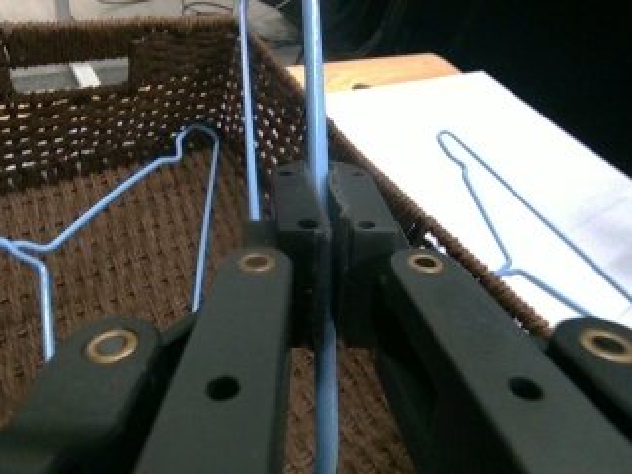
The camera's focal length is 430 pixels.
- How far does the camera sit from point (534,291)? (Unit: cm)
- Roughly 41 cm
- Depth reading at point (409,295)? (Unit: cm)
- Roughly 7 cm
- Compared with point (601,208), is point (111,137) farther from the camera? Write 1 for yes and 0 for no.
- 0
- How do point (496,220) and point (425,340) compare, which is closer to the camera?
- Point (425,340)
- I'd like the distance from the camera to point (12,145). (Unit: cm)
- Roughly 30 cm
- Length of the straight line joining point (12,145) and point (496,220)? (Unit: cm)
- Roughly 45 cm
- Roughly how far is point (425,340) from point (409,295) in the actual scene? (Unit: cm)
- Roughly 1 cm
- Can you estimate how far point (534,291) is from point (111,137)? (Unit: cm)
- Roughly 40 cm
